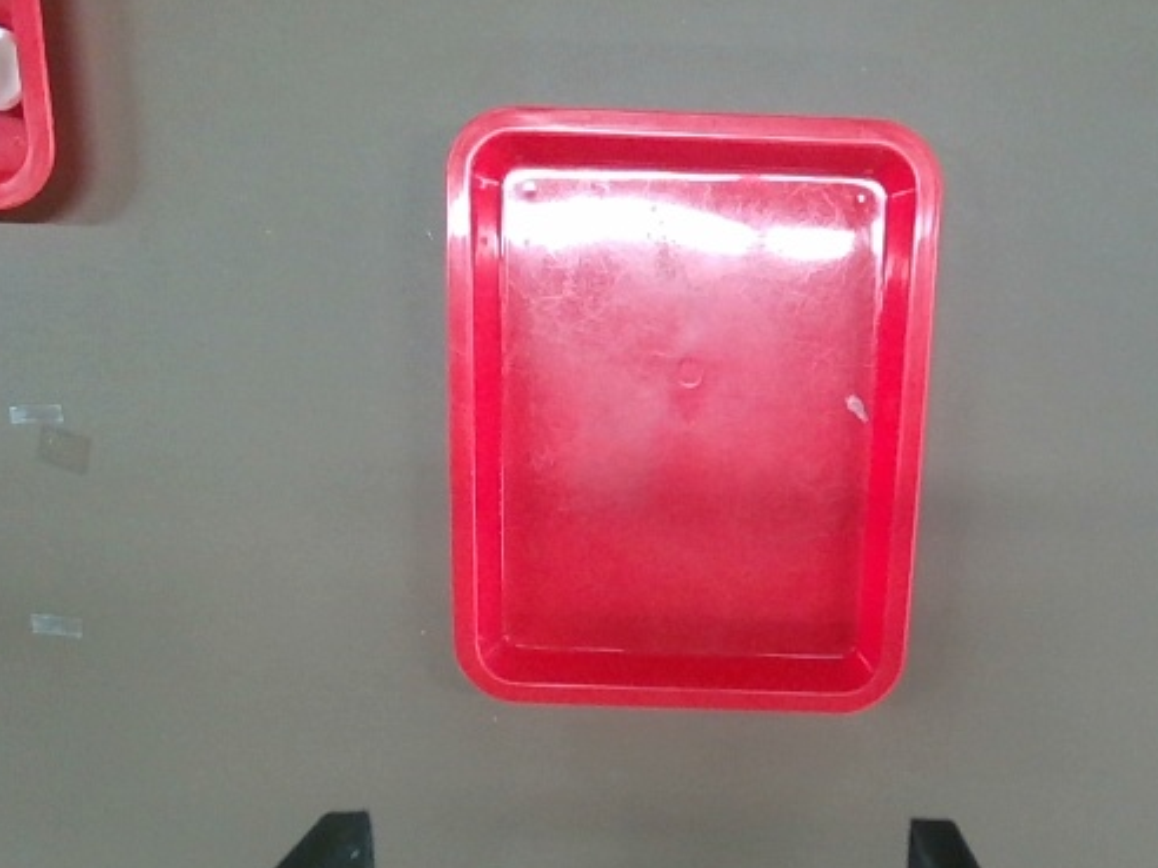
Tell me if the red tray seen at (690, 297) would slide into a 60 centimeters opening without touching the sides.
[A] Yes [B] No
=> [A]
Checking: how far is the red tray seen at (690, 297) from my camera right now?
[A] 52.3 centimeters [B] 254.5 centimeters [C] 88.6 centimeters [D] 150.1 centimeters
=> [A]
